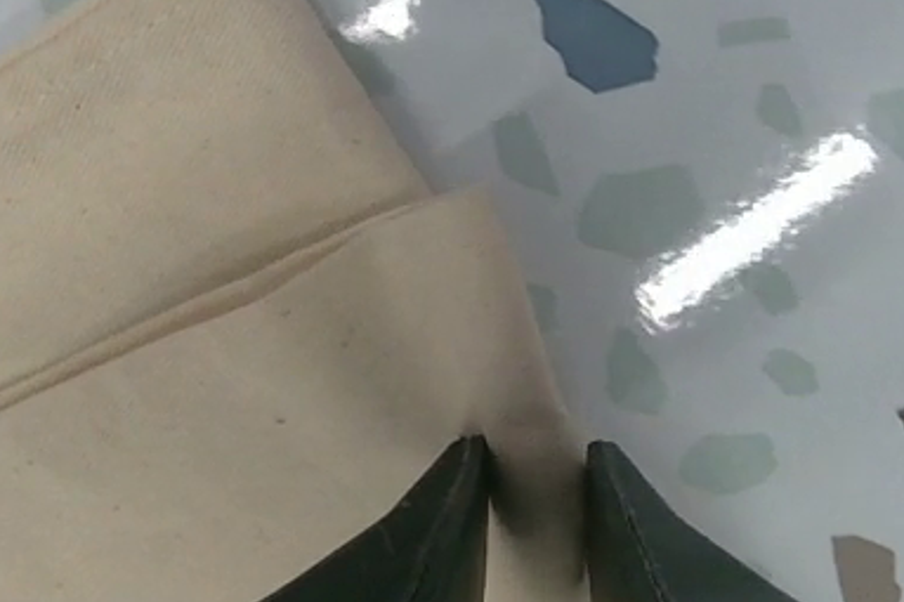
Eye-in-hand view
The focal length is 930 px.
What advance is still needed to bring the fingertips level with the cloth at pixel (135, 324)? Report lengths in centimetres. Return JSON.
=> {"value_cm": 1.8}
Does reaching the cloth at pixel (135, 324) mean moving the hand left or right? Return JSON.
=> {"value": "left"}
